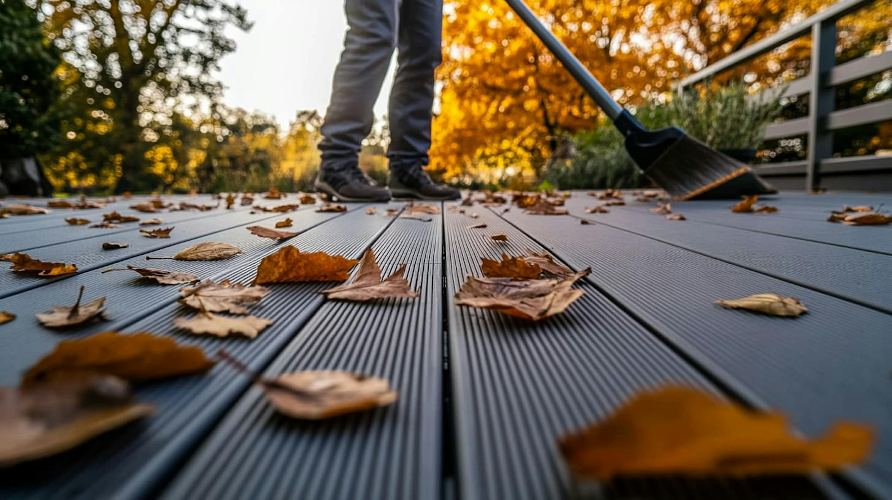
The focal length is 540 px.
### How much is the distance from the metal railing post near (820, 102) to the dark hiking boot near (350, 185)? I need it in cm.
225.4cm

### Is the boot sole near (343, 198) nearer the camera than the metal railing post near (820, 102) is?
Yes

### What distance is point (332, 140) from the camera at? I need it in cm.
174.6cm

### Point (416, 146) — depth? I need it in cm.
195.4cm

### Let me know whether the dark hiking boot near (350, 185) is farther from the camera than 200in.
No

